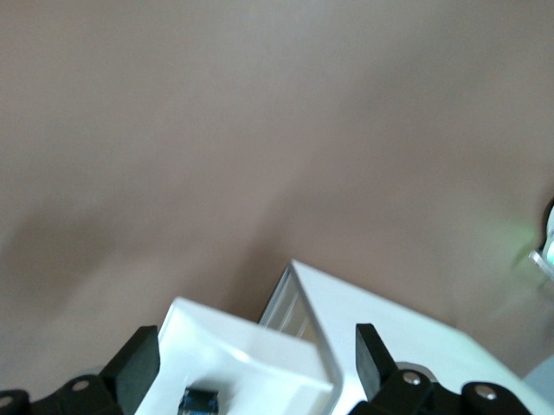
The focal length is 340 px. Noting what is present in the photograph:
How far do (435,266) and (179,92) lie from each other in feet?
1.617

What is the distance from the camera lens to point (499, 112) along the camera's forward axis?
522 millimetres

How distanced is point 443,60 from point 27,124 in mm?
593

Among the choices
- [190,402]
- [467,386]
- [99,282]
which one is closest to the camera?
[467,386]

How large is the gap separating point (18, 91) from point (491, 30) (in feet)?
2.186

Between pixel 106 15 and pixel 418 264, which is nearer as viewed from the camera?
pixel 106 15

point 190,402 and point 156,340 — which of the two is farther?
point 190,402

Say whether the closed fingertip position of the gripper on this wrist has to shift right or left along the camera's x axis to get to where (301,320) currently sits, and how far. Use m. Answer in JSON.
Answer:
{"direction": "right", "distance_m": 0.037}

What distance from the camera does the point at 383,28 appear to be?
473 mm

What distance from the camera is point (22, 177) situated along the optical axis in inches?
17.99

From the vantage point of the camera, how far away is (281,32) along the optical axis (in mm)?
458

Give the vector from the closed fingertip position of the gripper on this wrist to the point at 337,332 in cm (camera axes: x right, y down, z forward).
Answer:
(6.9, 6.5, 17.2)

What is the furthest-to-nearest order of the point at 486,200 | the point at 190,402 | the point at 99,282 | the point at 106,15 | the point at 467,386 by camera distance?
the point at 486,200
the point at 99,282
the point at 106,15
the point at 190,402
the point at 467,386

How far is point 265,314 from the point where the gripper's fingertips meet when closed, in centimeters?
38.8

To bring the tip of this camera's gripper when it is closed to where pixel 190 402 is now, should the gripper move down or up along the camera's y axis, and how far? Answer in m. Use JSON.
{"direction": "down", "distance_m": 0.118}

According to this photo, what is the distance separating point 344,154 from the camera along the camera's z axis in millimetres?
506

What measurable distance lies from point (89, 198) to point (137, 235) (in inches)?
3.29

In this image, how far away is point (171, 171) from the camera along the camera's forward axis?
18.91 inches

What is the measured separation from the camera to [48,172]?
0.460 m

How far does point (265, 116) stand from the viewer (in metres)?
0.480

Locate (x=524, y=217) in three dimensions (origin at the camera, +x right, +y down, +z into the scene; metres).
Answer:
(0.421, 0.015, 0.570)

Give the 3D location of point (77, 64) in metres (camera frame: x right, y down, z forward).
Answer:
(-0.265, -0.190, 0.435)

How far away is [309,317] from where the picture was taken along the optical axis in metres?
0.369

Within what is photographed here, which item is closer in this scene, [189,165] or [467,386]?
[467,386]

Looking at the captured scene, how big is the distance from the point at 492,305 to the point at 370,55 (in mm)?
486

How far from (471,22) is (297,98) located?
0.918ft

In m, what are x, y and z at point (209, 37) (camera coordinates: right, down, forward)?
(-0.093, -0.231, 0.448)
